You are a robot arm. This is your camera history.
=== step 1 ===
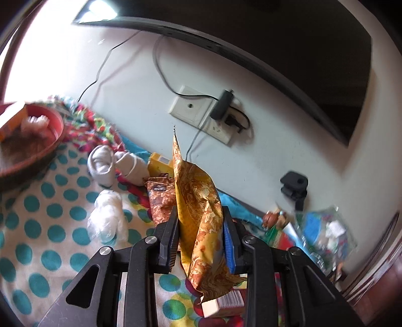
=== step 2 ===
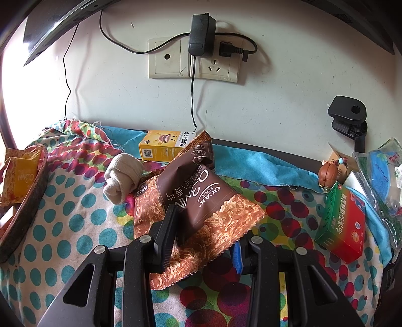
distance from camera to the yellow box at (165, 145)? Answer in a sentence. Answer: Relative to the camera, the yellow box at (165, 145) sits at a depth of 221 millimeters.
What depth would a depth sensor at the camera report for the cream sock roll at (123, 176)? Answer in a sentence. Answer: The distance between the lens and the cream sock roll at (123, 176) is 159 millimeters.
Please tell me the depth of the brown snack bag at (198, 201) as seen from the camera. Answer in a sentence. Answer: The brown snack bag at (198, 201) lies at roughly 109 millimeters from the camera.
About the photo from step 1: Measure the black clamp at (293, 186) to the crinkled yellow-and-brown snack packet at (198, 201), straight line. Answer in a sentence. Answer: A straight line from the black clamp at (293, 186) to the crinkled yellow-and-brown snack packet at (198, 201) would be 337 millimeters long.
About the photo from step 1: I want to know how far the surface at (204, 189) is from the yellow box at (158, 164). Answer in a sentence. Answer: The distance of the surface at (204, 189) from the yellow box at (158, 164) is about 185 millimeters.
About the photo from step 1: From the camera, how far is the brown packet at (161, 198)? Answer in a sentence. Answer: The brown packet at (161, 198) has a depth from the camera of 210 millimeters.
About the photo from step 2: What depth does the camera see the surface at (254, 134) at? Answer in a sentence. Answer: Looking through the camera, the surface at (254, 134) is about 289 millimeters away.
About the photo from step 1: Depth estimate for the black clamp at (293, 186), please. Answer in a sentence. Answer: The black clamp at (293, 186) is at a depth of 341 millimeters.
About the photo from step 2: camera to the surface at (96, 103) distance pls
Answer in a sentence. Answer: The surface at (96, 103) is at a depth of 309 millimeters.
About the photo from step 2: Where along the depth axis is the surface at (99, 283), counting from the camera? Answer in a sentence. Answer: Along the camera's viewing axis, the surface at (99, 283) is 41 millimeters out.
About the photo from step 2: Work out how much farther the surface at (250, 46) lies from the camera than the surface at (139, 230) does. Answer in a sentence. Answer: The depth gap between the surface at (139, 230) and the farther surface at (250, 46) is 59 millimeters.
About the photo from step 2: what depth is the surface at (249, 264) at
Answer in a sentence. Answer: The distance from the camera to the surface at (249, 264) comes out to 64 millimeters.
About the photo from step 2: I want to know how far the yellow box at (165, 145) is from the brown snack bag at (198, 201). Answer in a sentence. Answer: In the real scene, the yellow box at (165, 145) and the brown snack bag at (198, 201) are separated by 136 millimeters, point to point.
